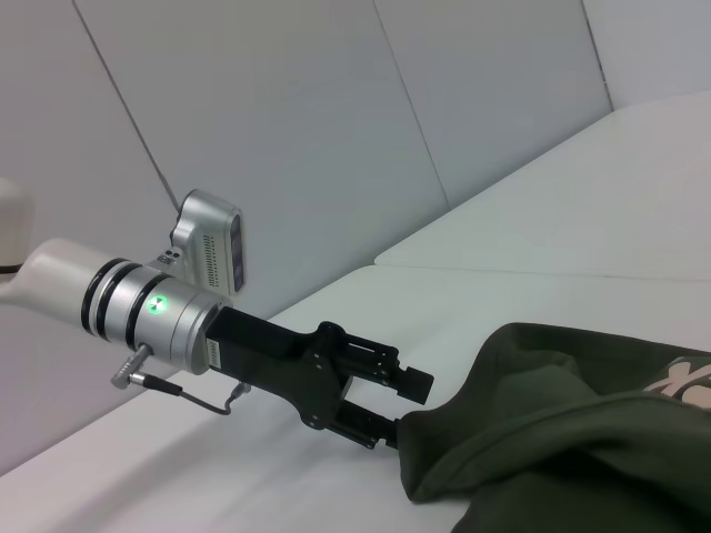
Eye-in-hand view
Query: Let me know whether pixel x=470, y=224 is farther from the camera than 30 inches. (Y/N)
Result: Y
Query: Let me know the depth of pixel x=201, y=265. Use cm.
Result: 54.2 centimetres
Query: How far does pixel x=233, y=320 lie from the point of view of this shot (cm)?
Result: 46.6 centimetres
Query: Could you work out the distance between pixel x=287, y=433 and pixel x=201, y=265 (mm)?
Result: 158 millimetres
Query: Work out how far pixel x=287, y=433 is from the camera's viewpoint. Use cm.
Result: 56.8 centimetres
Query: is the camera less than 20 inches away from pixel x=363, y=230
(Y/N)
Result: N
